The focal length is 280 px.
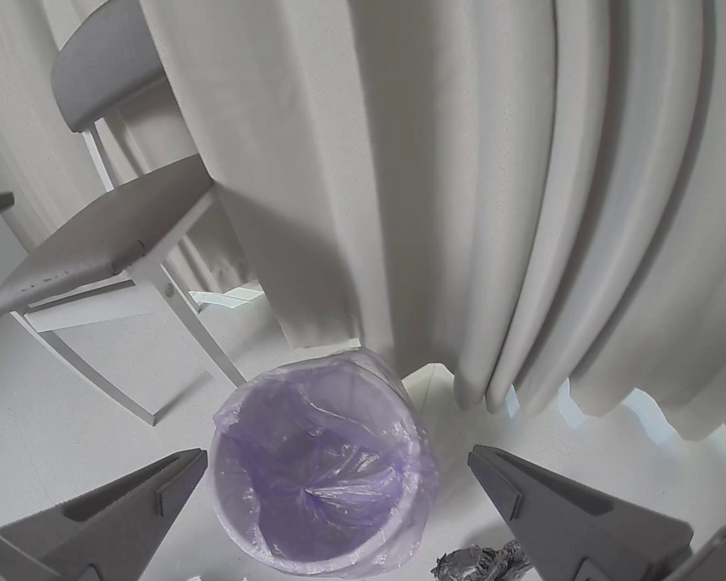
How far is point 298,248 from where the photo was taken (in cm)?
44.3

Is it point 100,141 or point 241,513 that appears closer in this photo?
point 241,513

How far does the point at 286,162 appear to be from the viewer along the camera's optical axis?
1.150 ft

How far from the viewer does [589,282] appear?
0.244 m

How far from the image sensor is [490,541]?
0.324 metres

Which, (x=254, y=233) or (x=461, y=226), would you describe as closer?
(x=461, y=226)

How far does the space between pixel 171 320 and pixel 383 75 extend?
0.322 meters

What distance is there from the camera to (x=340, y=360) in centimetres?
32.5

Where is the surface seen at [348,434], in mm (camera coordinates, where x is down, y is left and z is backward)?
(174, 15, -317)

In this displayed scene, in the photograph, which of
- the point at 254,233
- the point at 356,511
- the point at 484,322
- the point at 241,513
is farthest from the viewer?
the point at 254,233

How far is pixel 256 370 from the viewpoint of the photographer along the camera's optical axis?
61.2 centimetres

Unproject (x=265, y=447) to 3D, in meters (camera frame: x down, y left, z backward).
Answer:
(0.185, 0.112, -0.292)

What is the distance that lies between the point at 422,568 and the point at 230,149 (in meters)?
0.653

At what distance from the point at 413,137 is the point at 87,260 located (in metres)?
0.340

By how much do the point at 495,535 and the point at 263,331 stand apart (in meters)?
0.657

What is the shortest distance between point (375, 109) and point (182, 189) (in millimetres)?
239

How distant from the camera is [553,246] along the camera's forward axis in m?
0.218

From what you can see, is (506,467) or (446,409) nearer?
(506,467)

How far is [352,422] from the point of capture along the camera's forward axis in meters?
0.317

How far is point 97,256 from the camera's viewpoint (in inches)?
7.86

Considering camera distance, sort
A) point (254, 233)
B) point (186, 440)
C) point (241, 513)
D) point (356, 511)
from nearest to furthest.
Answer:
point (241, 513) → point (356, 511) → point (254, 233) → point (186, 440)

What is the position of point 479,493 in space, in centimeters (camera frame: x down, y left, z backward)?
(32.8, -20.2, -38.7)

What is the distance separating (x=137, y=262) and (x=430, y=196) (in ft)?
1.011
